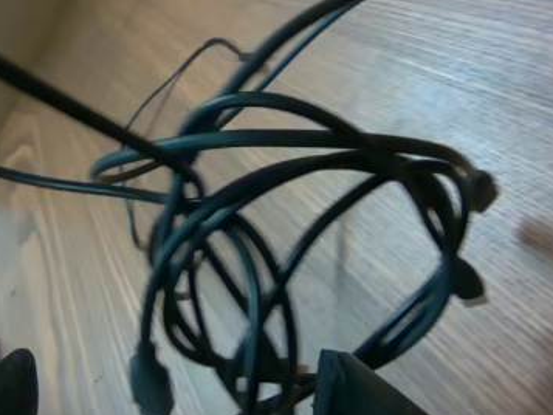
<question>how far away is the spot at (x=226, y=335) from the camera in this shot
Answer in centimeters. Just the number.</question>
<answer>30.6</answer>
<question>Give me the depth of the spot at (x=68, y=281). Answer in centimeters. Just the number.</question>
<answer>45.5</answer>
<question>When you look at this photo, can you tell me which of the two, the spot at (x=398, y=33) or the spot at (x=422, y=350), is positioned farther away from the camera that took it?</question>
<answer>spot at (x=398, y=33)</answer>
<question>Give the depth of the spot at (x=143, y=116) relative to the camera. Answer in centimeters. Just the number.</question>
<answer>46.0</answer>
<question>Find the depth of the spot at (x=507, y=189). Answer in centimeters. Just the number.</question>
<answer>23.1</answer>
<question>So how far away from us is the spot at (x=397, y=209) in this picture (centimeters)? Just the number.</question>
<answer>26.0</answer>
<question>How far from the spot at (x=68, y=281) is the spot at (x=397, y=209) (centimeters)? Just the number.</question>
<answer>32.8</answer>
